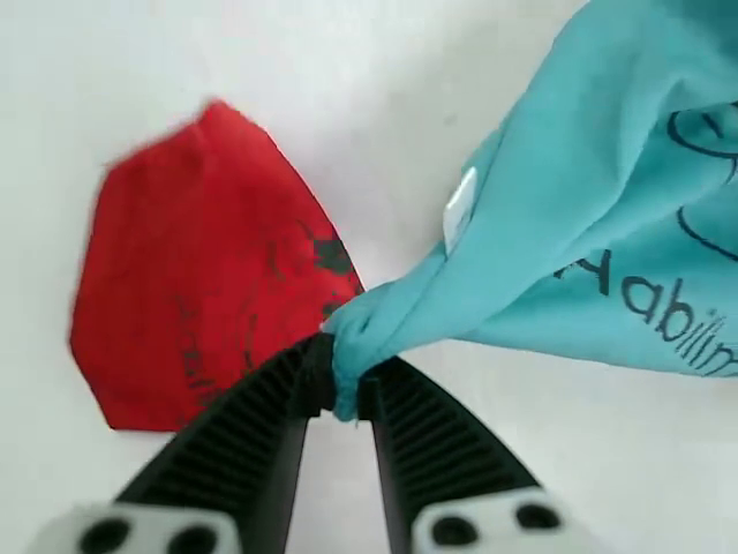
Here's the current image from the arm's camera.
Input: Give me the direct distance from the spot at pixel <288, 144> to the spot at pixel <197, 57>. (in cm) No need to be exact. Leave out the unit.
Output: 7
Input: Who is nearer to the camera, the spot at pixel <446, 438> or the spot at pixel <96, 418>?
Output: spot at pixel <446, 438>
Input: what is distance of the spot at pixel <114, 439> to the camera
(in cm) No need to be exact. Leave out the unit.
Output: 32
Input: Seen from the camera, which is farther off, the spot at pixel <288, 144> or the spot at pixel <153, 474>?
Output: spot at pixel <288, 144>
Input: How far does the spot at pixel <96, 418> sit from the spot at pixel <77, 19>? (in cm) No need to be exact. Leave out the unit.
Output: 24
